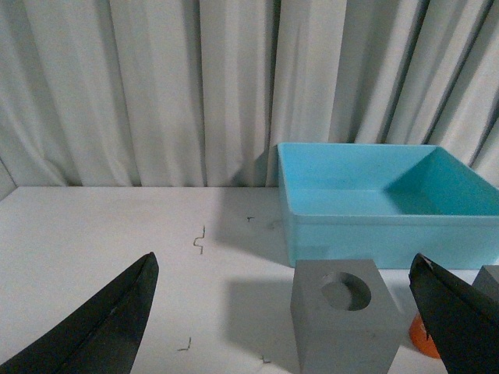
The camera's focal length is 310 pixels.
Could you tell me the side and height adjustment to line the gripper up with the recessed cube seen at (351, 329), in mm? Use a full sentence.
In the plane normal to the approach direction, the tool must move to align with the recessed cube seen at (351, 329) by 83 millimetres to the right and 177 millimetres down.

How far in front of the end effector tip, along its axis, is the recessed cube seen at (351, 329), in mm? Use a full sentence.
The remaining forward travel before the fingers are even with the recessed cube seen at (351, 329) is 102 millimetres.

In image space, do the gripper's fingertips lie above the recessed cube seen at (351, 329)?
Yes.

